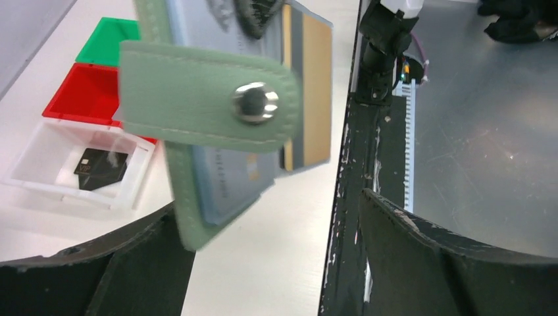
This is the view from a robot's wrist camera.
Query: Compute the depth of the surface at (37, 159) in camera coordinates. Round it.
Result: 0.46 metres or so.
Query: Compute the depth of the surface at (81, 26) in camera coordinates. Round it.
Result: 0.68 metres or so.
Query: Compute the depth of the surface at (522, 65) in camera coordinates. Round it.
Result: 0.60 metres or so.
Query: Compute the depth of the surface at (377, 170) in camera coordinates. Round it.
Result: 0.50 metres or so.
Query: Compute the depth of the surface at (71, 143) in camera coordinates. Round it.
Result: 0.52 metres or so.
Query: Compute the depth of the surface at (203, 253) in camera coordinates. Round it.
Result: 0.45 metres or so.
